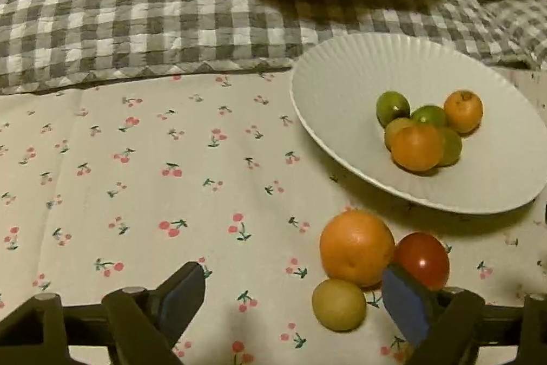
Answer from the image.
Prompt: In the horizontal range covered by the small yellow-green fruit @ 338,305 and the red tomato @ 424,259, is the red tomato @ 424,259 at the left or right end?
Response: Right

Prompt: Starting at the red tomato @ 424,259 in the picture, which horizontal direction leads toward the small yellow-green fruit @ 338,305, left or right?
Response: Left

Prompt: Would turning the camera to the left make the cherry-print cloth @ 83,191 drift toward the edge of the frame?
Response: No

